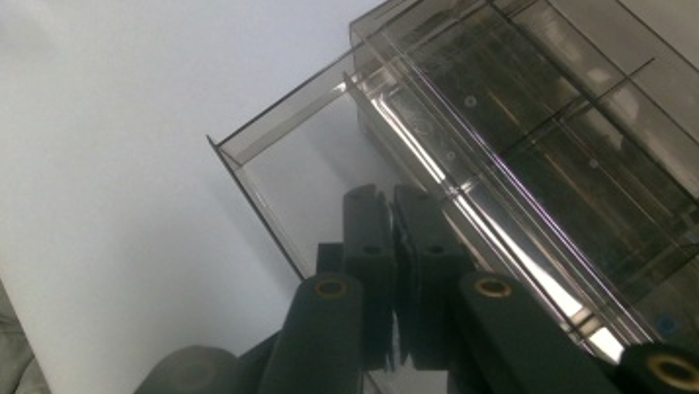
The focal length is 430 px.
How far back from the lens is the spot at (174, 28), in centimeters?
30.9 cm.
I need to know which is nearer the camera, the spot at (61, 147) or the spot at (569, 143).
The spot at (569, 143).
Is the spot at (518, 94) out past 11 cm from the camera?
Yes.
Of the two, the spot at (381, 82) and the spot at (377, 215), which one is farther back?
The spot at (381, 82).
